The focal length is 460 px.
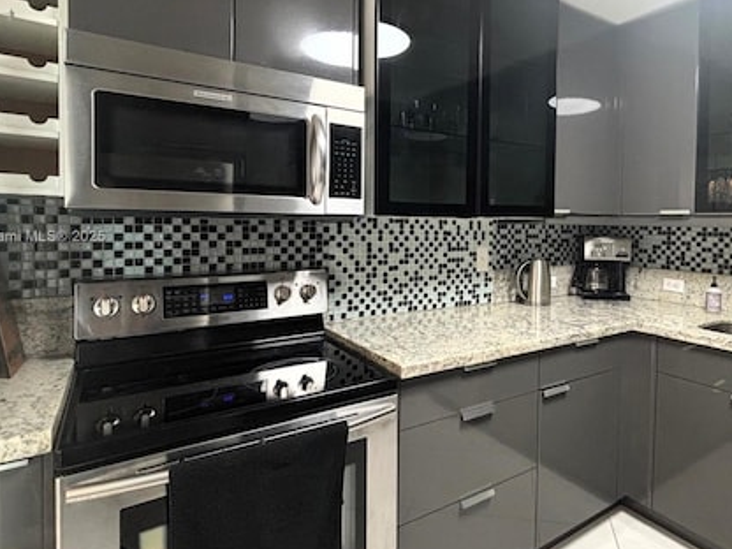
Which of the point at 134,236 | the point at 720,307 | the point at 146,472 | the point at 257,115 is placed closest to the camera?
the point at 146,472

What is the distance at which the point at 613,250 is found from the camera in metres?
2.17

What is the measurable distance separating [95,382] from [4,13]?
867 mm

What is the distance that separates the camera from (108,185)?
3.71 ft

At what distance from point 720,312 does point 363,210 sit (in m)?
1.74

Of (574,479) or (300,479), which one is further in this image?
(574,479)

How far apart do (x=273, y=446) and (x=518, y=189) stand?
126 centimetres

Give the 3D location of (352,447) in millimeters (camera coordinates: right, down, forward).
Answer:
(-17, 432, 1219)

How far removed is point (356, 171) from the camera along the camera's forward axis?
4.48 ft

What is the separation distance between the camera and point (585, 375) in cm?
164

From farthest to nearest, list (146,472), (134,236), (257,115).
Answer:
(134,236), (257,115), (146,472)

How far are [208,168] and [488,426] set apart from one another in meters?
1.10

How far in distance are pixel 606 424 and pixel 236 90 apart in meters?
1.75

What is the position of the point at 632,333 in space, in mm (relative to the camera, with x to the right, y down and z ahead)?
(1099, 242, 1736)

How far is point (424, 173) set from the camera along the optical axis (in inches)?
60.7

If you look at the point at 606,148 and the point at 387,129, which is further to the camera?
the point at 606,148

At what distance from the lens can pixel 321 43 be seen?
1331 millimetres

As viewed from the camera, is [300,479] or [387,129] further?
[387,129]

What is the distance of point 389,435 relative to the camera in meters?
1.26

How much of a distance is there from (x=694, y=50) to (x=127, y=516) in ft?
7.82

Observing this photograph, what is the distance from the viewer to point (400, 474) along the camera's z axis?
4.28 ft

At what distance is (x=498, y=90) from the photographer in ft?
5.40

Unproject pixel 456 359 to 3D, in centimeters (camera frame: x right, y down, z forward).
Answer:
(28, 24, 133)
